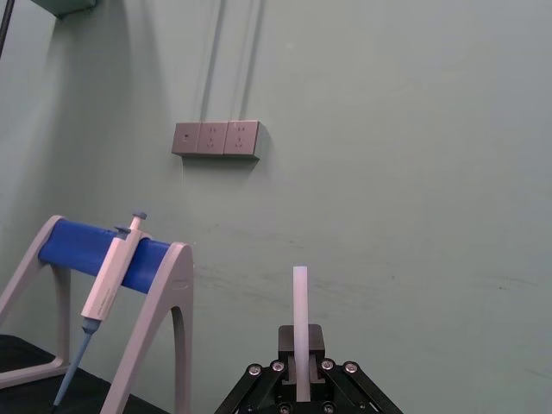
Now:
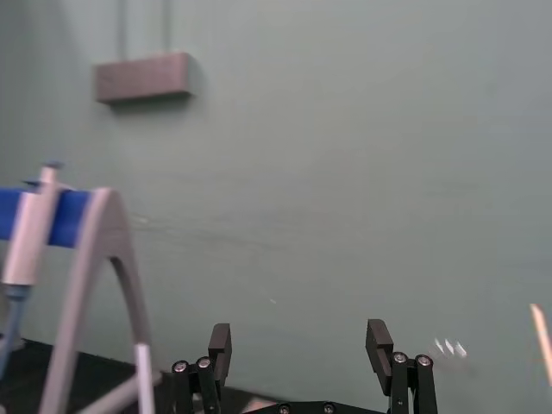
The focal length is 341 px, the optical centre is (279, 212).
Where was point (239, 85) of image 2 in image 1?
[303, 157]
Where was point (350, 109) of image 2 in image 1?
[407, 193]
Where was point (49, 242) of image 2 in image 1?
[122, 283]
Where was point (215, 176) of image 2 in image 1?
[268, 236]
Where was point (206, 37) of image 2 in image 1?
[279, 111]
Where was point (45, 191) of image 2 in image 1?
[129, 237]
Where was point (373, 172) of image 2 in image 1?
[424, 256]
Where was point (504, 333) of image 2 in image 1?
out of view
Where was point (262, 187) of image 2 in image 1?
[312, 254]
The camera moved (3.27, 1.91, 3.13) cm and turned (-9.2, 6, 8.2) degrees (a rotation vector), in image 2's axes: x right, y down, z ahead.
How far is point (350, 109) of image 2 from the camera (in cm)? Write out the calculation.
Match in image 1: (407, 193)
Lens distortion: small
With the camera's turn undone = (407, 193) rotated by (9.2, -6, -8.2) degrees = (363, 123)
Parallax in y = 123 - 109 = 14 px
Pixels from centre = 123 - 212 = -89 px
Depth = (focal length * move down - pixels from centre * move ahead) / parallax = (341 * 1.91 - (-89) * 3.13) / 14 = (651.31 - (-278.57)) / 14 = 929.88 / 14 = 66.4 cm
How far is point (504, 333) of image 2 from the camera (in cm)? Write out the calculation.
Match in image 1: out of view, so can't triangulate
Depth ≈ 58.6 cm
